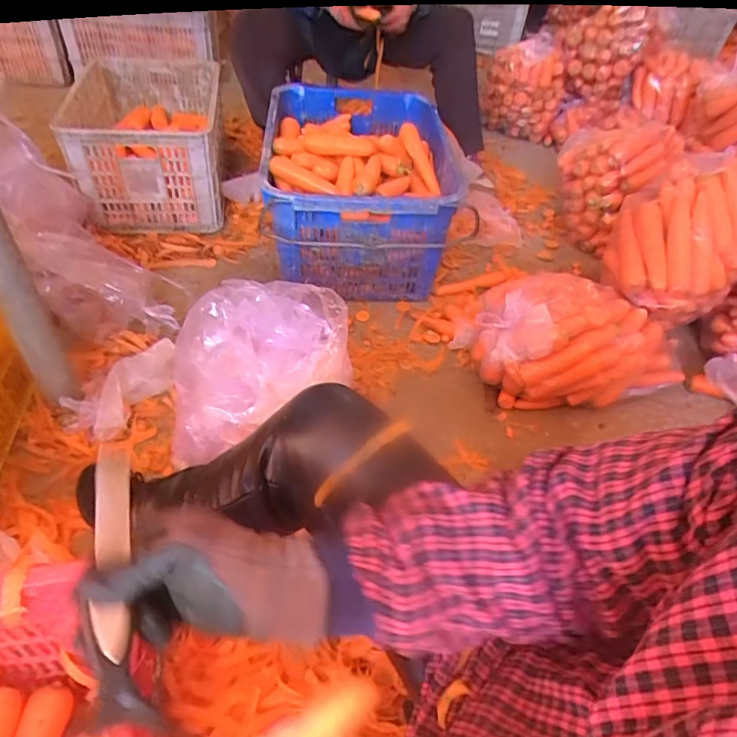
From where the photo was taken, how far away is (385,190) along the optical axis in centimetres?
114.9

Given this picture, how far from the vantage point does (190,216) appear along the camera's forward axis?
134.8cm

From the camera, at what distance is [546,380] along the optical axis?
947 mm

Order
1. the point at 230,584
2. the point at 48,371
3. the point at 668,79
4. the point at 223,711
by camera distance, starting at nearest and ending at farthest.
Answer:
1. the point at 230,584
2. the point at 223,711
3. the point at 48,371
4. the point at 668,79

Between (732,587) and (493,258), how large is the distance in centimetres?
127.1

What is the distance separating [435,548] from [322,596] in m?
0.08

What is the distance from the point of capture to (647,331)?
0.99 meters

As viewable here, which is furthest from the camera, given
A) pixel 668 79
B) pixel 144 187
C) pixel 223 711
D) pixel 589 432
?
pixel 668 79

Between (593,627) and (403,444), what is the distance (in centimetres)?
21.0

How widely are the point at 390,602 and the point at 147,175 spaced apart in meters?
1.27

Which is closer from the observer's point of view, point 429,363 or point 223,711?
point 223,711

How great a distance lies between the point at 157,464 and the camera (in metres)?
0.89

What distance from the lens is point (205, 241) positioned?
4.360 ft

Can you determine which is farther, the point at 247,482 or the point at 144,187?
the point at 144,187

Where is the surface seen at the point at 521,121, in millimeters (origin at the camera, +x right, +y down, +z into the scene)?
(597, -962, 2040)

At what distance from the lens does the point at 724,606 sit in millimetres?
205

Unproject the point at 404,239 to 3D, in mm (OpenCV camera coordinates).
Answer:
(77, -276, 1116)

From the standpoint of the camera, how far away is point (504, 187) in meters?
1.68

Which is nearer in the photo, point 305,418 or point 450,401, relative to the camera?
point 305,418

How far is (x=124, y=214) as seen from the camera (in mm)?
1318

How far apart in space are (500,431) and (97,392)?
76.5 centimetres

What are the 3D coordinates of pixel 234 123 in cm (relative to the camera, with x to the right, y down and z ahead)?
(-44.5, -81.0, 173.3)

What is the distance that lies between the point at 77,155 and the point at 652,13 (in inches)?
78.51
